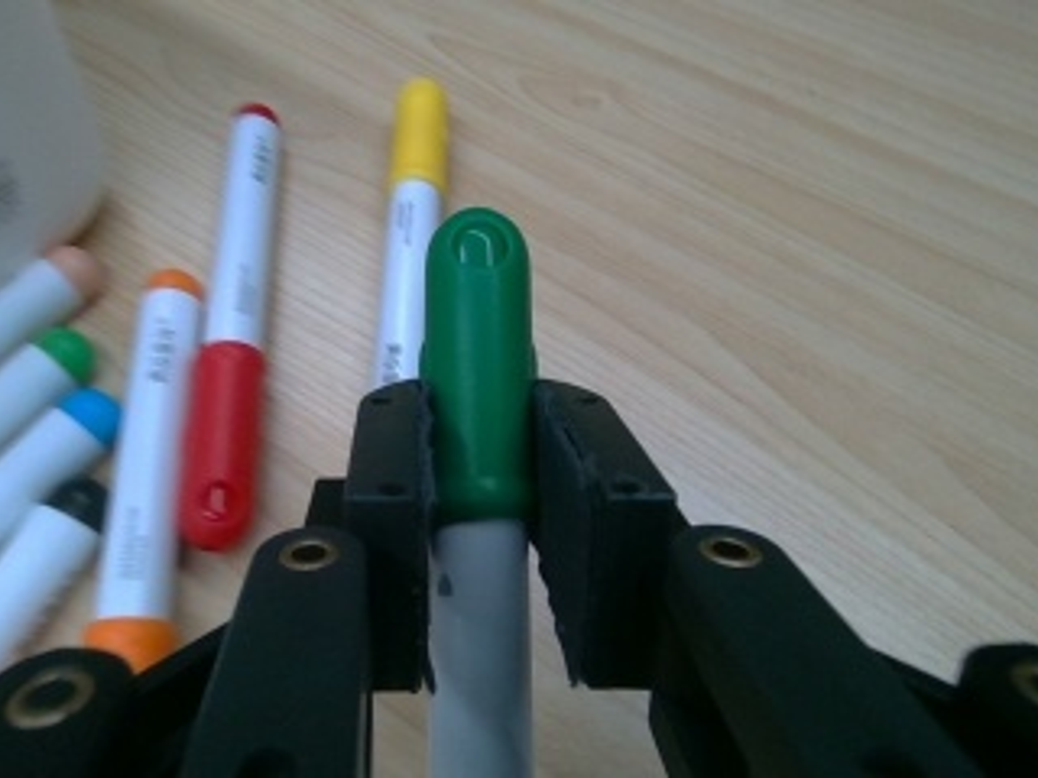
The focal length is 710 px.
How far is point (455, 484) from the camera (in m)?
0.096
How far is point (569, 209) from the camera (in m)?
0.206
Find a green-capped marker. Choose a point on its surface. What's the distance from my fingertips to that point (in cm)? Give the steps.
Where the fingertips would meet: pixel (475, 443), depth ≈ 11.2 cm
Green-capped marker: pixel (478, 354), depth ≈ 10.2 cm
Forward = object depth - fingertip depth = 10.2 - 11.2 = -1.0 cm
Right of the fingertips ≈ 0.0 cm
Down from the fingertips ≈ -1.3 cm
Distance = √(forward² + right² + down²) = √((-1.0)² + 0.0² + (-1.3)²) = 1.6 cm
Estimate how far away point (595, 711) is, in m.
0.139
